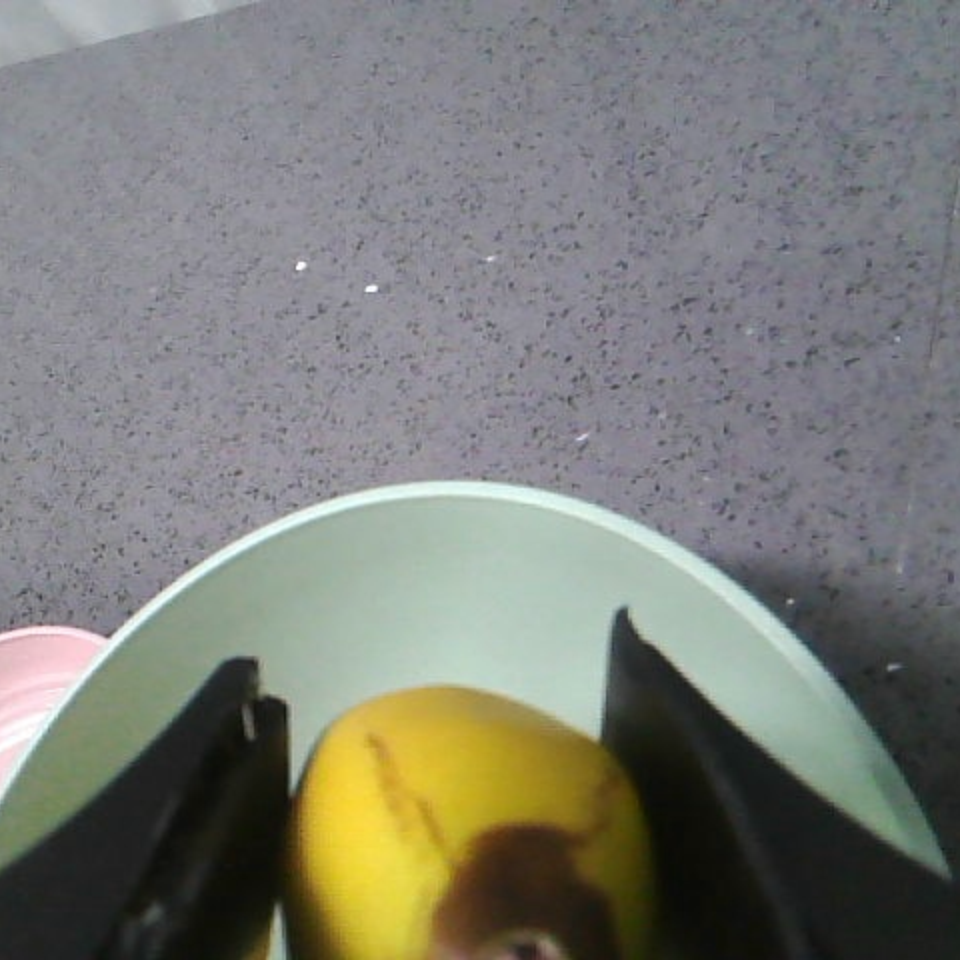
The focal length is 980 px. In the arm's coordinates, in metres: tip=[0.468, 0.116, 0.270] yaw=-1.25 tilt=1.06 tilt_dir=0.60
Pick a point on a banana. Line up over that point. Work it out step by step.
Banana: pixel (465, 829)
Going straight down, the gripper lands at: (747, 954)
Gap right in the image ~ 0.016 m (as if seen from straight overhead; perspective puts the point's pixel left of the landing spot)
Gap up in the image ~ -0.021 m (as if seen from straight overhead; perspective puts the point's pixel above the landing spot)
Image right, in the arm's axes = (cos(yaw), sin(yaw)) = (cos(-1.25), sin(-1.25)) = (0.315, -0.949)
Image up, in the arm's axes = (-sin(yaw), cos(yaw)) = (0.949, 0.315)
Move = gap right * image right + gap up * image up = 0.016 * (0.315, -0.949) + (-0.021) * (0.949, 0.315) = (-0.015, -0.022) m
Target = tip + move = (0.468, 0.116) + (-0.015, -0.022) = (0.453, 0.094) m
Length of the move = sqrt((-0.015)**2 + (-0.022)**2) = 0.027 m
Lined up already (within 0.02 m)? 0.027 >= 0.02, so no
